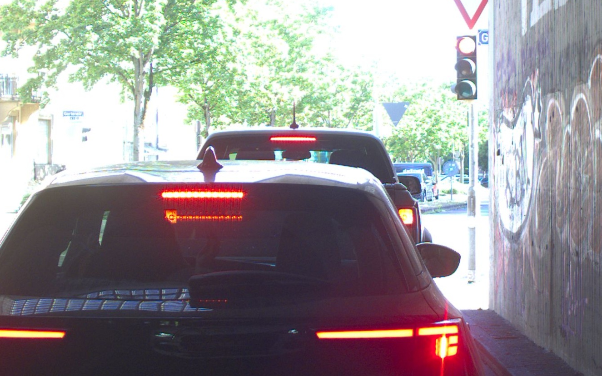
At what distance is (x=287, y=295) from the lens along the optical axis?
4.40m

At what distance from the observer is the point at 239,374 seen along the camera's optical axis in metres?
4.29

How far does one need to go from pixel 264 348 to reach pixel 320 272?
16.4 inches

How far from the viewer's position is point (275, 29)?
228 ft

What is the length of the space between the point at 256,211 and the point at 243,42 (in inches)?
2119

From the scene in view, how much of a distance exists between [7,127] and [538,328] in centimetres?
5052

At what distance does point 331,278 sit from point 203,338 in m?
0.46

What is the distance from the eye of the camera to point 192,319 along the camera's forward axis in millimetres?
4368

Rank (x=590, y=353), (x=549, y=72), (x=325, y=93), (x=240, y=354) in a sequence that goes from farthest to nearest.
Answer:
(x=325, y=93)
(x=549, y=72)
(x=590, y=353)
(x=240, y=354)

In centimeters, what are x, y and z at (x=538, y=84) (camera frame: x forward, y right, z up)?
(1336, 205, 89)

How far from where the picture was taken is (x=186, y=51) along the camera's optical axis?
2371 inches

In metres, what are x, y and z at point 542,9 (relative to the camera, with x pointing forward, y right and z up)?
(13.09, 2.04, 1.50)

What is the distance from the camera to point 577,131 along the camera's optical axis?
445 inches

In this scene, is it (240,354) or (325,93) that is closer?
(240,354)

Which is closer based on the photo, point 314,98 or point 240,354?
point 240,354

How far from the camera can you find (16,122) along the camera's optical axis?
6278 centimetres

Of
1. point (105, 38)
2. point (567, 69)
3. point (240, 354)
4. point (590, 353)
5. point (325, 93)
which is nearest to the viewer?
point (240, 354)

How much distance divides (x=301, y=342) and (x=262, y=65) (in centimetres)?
5783

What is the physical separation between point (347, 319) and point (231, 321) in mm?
328

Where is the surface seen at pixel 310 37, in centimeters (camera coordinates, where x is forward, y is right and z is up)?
(7777, 45, 748)

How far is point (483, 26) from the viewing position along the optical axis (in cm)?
1958

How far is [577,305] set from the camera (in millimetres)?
11318

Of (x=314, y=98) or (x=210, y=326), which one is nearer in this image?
(x=210, y=326)
